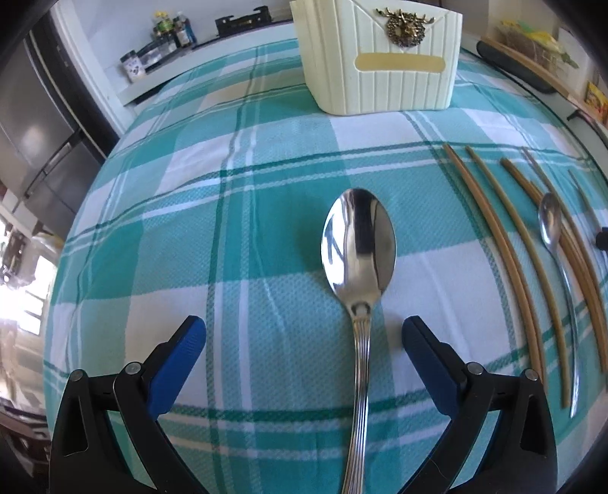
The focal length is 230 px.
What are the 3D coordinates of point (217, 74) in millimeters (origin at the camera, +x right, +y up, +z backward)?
(-178, 372, -367)

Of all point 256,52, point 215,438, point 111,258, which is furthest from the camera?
point 256,52

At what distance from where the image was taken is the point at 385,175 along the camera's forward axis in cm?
15.8

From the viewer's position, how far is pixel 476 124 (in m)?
0.179

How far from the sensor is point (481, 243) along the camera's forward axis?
121 mm

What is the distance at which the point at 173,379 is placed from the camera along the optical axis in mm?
74

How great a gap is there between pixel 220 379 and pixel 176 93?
538 mm

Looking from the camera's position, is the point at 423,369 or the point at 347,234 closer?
the point at 423,369

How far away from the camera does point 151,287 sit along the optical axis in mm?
145

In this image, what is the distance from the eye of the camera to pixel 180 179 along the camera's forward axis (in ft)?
0.641

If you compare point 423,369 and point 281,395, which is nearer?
point 423,369

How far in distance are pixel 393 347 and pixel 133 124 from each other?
0.565 metres

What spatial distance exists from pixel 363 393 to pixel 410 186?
0.446ft

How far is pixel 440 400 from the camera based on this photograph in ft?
0.207

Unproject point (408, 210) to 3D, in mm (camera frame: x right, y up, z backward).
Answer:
(70, 27, -141)

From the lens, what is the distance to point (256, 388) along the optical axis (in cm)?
10.6

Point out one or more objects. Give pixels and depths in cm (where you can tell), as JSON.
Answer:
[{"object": "steel fridge", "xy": [34, 125]}, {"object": "cream ribbed utensil holder", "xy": [384, 76], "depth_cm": 16.3}, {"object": "large steel spoon", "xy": [359, 243], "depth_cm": 12.2}, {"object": "teal checked cloth", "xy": [227, 236], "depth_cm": 15.4}, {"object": "smaller spoon", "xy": [550, 224]}]

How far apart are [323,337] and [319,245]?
0.177 ft
